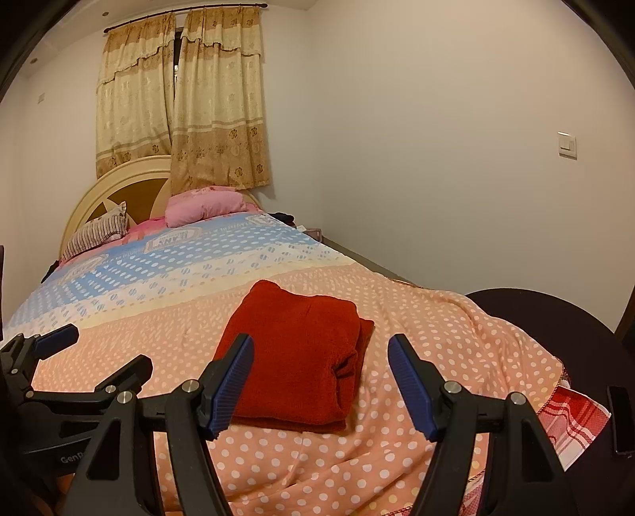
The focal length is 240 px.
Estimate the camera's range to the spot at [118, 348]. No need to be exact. 330 mm
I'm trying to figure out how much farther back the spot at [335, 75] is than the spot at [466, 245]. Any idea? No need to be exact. 335 mm
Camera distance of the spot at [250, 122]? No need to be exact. 1574 mm
